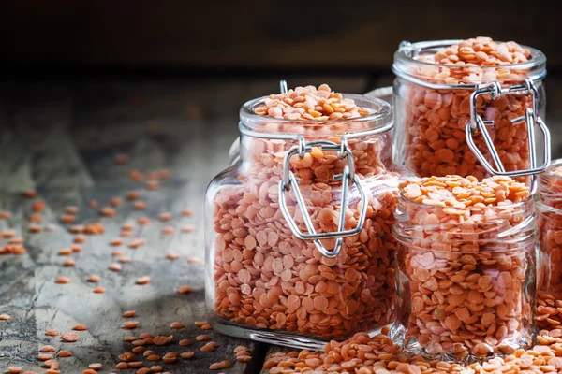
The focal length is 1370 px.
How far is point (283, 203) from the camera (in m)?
0.475
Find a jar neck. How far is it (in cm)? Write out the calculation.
Position in the image: (317, 155)
Endpoints: (240, 155), (391, 155)
Size in pixels = 391 - 240 = 151 px
Physical size ≈ 5.5 cm
Distance from the camera = focal length × physical size / size in pixels = 1370 × 5.5 / 151 = 49.9 cm
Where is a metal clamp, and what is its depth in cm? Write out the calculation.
Position in the image: (301, 202)
Endpoints: (316, 141), (330, 256)
Size in pixels = √((330 - 316)² + (256 - 141)²) = 116 px
Physical size ≈ 4.1 cm
Distance from the camera = focal length × physical size / size in pixels = 1370 × 4.1 / 116 = 48.4 cm
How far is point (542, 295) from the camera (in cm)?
52.5
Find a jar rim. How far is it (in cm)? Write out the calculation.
Position in the image: (360, 101)
Endpoints: (240, 118), (391, 112)
Size in pixels = √((391 - 240)² + (118 - 112)²) = 151 px
Physical size ≈ 5.6 cm
Distance from the camera = focal length × physical size / size in pixels = 1370 × 5.6 / 151 = 50.8 cm
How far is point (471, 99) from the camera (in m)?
0.514
